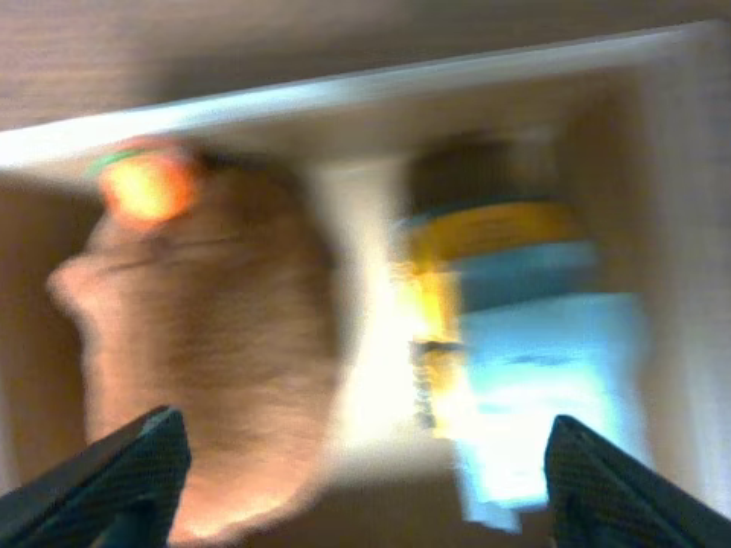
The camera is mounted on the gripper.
> Estimate the distance that separates the point at (588,146) and the point at (265,352). (in meters) Answer in a sentence.
distance from the point at (588,146) to the point at (265,352) is roughly 0.152 m
> please estimate depth for the point at (232,89)
(in meters) Answer in a sentence.
The distance from the camera to the point at (232,89) is 0.217 m.
> If I'm looking through this camera, how far away is the point at (588,146)? (in meters) Answer in a sentence.
The point at (588,146) sits 0.198 m from the camera.
> Answer this for the image: the point at (395,504) closer to the camera than the point at (617,381)? Write 1 for yes and 0 for no.
0
> How far is it from the point at (395,504) over to the point at (617,381)? (in meters) Answer in a sentence.
The direct distance between the point at (395,504) and the point at (617,381) works out to 0.118 m.
> I'm wondering how far the point at (203,156) is from the point at (229,466). (in meters) Answer in a sentence.
The 3D distance between the point at (229,466) and the point at (203,156) comes to 0.083 m.
